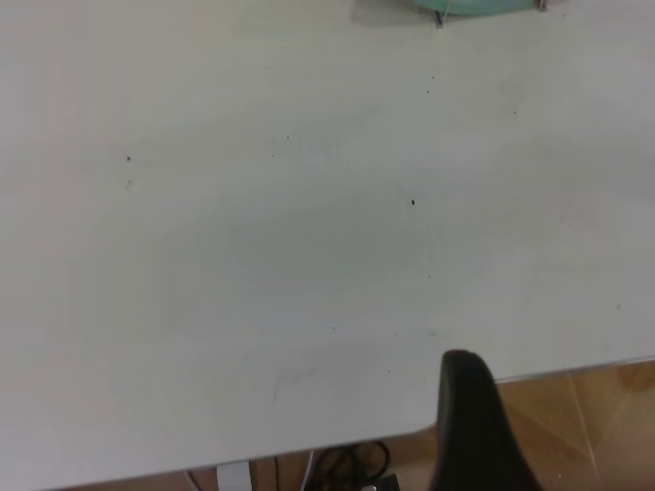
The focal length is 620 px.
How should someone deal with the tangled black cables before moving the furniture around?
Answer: Gently untangle them and move them out of the way first, without yanking on them, so nothing gets snagged or unplugged.
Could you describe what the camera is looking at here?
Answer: The camera looks down at a mostly bare, pale tabletop with a few dark specks and faint marks. Part of a light green object shows at the top edge, and a dark gripper part reaches in from the bottom. Beyond the table's near edge there is a brownish tiled floor with some dark cables.
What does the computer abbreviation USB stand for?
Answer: Universal Serial Bus
Quick one: depth of pixel 13,123? I need it in mm. Number only.
Answer: 483
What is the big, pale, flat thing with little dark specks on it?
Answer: It looks like a tabletop with a white or light grey surface.
